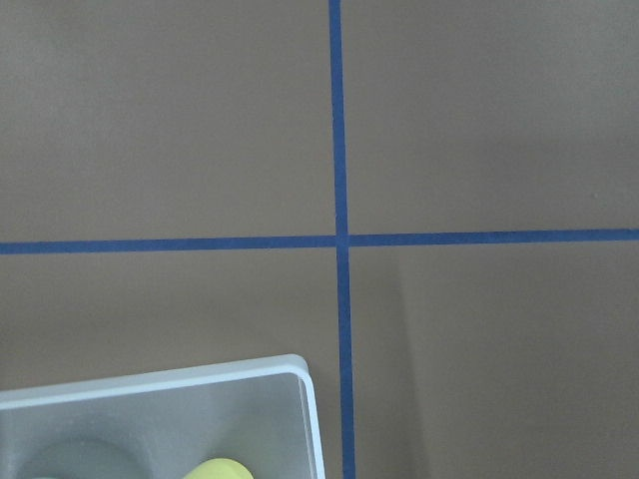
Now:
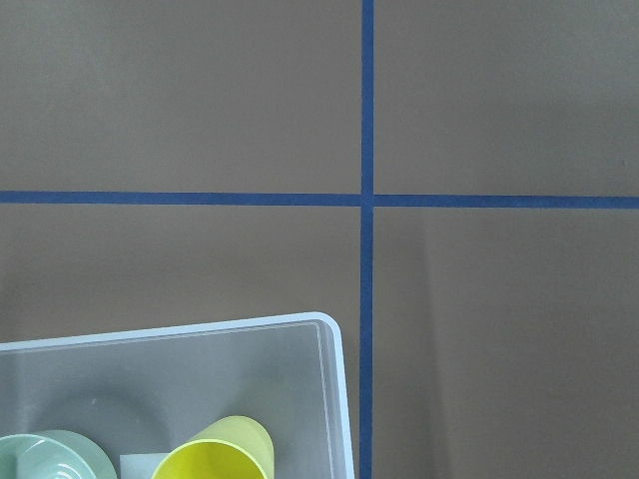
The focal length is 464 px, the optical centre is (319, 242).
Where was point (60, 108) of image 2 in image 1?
[36, 159]
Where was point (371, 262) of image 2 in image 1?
[349, 303]
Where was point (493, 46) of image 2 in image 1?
[462, 83]
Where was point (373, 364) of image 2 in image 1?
[354, 404]
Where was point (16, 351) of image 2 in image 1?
[0, 402]
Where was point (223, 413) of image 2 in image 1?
[206, 458]
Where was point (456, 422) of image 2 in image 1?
[438, 459]
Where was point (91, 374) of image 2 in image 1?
[74, 423]
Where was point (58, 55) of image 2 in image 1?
[33, 106]
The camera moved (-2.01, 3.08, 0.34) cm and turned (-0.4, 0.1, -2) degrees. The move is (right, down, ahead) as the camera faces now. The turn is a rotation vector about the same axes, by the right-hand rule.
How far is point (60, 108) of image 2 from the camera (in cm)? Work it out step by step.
In image 1: (36, 159)
Lens distortion: small
With the camera's turn undone = (36, 159) rotated by (0.4, -0.1, 2) degrees = (38, 146)
Parallax in y = 146 - 108 = 38 px
Pixels from centre = 146 - 242 = -96 px
Depth = (focal length × move down - pixels from centre × move ahead) / parallax = (464 × 3.08 - (-96) × 0.34) / 38 = (1429.12 - (-32.64)) / 38 = 1461.76 / 38 = 38.5 cm
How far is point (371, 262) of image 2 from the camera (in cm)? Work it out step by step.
In image 1: (349, 303)
Lens distortion: small
With the camera's turn undone = (349, 303) rotated by (0.4, -0.1, 2) degrees = (346, 301)
Parallax in y = 301 - 262 = 39 px
Pixels from centre = 301 - 242 = 59 px
Depth = (focal length × move down - pixels from centre × move ahead) / parallax = (464 × 3.08 - 59 × 0.34) / 39 = (1429.12 - 20.06) / 39 = 1409.06 / 39 = 36.1 cm
